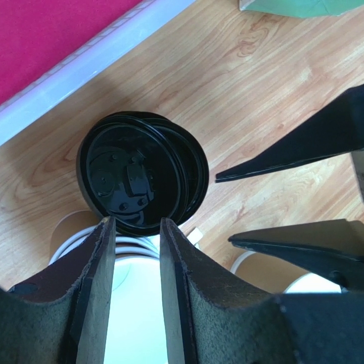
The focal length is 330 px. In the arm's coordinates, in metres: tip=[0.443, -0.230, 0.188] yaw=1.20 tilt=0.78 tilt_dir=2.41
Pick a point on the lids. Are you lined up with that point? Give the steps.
Lids: at (140, 170)
Spot straight below the gripper: (98, 194)
Gap right in the picture: about 0.036 m
Gap up in the picture: about 0.014 m
Picture right, in the arm's axes = (cos(yaw), sin(yaw)) = (cos(1.20), sin(1.20)) = (0.362, 0.932)
Picture up, in the arm's axes = (-sin(yaw), cos(yaw)) = (-0.932, 0.362)
Move = gap right * picture right + gap up * picture up = 0.036 * (0.362, 0.932) + 0.014 * (-0.932, 0.362) = (0.000, 0.039) m
New position = tip + move = (0.443, -0.230) + (0.000, 0.039) = (0.443, -0.191) m
Distance to move = sqrt(0.000^2 + 0.039^2) = 0.039 m
Lined up (within 0.02 m)? 0.039 >= 0.02, so no
